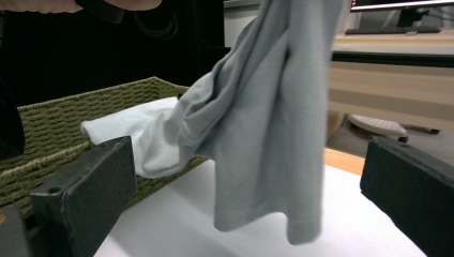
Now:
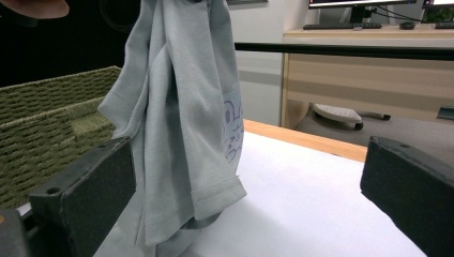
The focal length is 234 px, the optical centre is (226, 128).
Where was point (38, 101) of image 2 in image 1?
[76, 116]
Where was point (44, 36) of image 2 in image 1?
[81, 43]
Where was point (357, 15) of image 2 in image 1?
[406, 18]
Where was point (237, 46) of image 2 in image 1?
hidden
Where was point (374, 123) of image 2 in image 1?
[420, 137]
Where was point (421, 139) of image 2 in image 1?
out of view
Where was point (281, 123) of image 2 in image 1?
hidden
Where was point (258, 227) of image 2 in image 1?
out of view
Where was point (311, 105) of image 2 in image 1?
[346, 115]
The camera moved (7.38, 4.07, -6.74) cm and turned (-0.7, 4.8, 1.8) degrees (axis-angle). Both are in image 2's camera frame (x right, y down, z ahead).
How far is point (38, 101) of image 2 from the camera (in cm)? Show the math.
In image 1: (76, 116)
Lens distortion: small
With the camera's turn undone = (76, 116) rotated by (0.7, -4.8, -1.8) degrees = (46, 118)
Disparity in y = 118 - 101 = 17 px
Pixels from centre = 118 - 128 = -10 px
Depth = (focal length * move down - pixels from centre * move ahead) / disparity = (234 * 4.07 - (-10) * (-6.74)) / 17 = (952.38 - 67.4) / 17 = 884.98 / 17 = 52.1 cm
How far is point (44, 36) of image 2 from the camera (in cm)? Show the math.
In image 1: (81, 43)
Lens distortion: small
With the camera's turn undone = (81, 43) rotated by (0.7, -4.8, -1.8) degrees = (49, 40)
Disparity in x = 49 - 44 = 5 px, too small to triangulate
Depth by eye: about 111.1 cm
